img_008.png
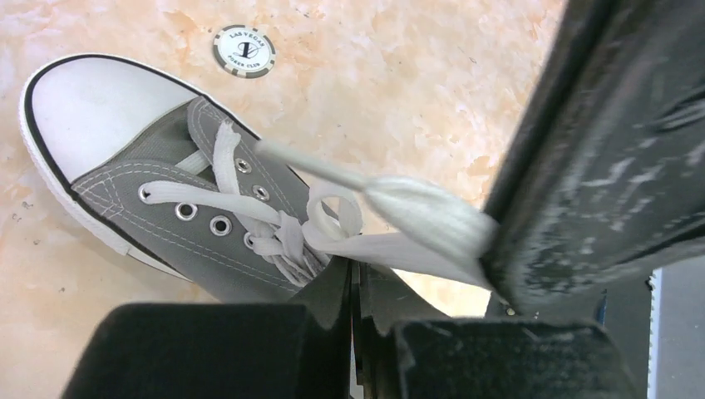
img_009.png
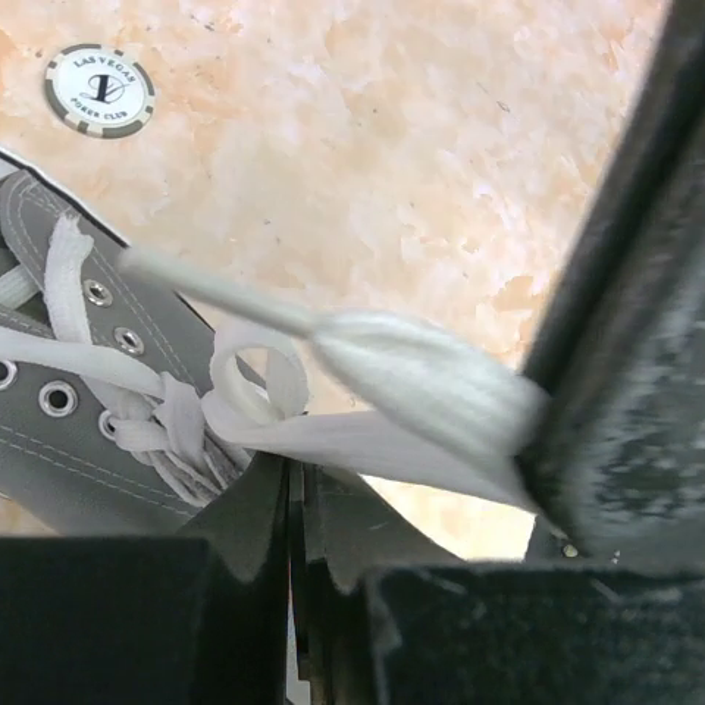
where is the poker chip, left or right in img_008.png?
left
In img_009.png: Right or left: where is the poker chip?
left
